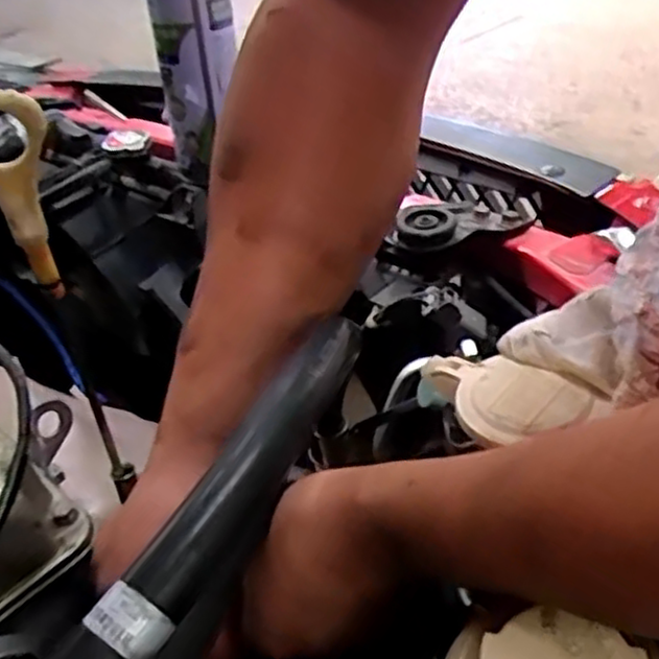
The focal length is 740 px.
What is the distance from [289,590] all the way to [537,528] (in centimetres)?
12.8

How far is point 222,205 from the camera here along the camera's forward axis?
0.36 m

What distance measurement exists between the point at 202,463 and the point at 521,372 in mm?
154

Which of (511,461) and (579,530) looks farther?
(511,461)

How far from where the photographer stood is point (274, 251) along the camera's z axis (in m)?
0.35

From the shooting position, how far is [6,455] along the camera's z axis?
0.36 m

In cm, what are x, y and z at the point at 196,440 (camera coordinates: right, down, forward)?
(-6.2, 5.2, 34.9)

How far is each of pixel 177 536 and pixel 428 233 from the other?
1.040ft

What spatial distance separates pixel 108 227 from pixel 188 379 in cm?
43.2

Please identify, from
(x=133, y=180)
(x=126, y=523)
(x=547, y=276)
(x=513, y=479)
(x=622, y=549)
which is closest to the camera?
(x=622, y=549)

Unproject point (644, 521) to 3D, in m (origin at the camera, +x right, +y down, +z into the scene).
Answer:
(0.078, 0.047, 0.178)

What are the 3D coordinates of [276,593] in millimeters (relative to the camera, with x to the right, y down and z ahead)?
(-22, 109, 299)

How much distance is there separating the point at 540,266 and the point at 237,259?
0.24 metres

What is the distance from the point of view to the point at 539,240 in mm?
527

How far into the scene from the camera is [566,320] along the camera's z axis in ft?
0.99

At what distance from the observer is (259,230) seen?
351 millimetres

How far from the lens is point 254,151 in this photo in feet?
1.16

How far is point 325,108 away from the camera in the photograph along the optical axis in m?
0.35

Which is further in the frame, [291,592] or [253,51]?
[253,51]

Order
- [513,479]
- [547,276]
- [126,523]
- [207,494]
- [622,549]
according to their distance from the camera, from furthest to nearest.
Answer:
[547,276], [126,523], [207,494], [513,479], [622,549]

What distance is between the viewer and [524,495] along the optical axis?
0.703 feet

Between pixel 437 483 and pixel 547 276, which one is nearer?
pixel 437 483
